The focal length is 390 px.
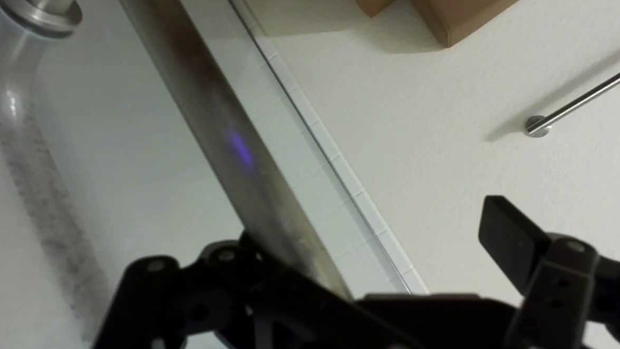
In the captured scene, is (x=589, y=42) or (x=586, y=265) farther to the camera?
(x=589, y=42)

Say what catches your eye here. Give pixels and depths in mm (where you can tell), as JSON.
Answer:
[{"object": "steel loop handle", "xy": [198, 91]}, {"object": "towel bar", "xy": [587, 96], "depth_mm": 856}]

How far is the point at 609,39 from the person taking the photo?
0.848 m

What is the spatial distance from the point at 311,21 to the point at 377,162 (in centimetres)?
41.5

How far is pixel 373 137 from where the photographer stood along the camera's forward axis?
100.4 cm

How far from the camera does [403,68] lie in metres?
0.971

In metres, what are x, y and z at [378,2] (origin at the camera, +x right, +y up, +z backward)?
(0.162, 0.407, -0.916)

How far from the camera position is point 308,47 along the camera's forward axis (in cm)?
103.4

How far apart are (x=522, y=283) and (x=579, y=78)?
94.0cm

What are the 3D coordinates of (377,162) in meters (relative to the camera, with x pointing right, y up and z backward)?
(0.176, 0.032, -1.006)

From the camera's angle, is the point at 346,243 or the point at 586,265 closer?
the point at 586,265

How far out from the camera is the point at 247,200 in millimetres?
121

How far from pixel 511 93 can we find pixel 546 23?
0.549 ft

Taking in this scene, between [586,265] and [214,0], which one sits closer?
[586,265]

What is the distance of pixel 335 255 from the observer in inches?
41.39

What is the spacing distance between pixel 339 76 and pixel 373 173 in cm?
27.2

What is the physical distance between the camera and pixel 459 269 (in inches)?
38.14

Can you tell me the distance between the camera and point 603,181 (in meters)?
0.870
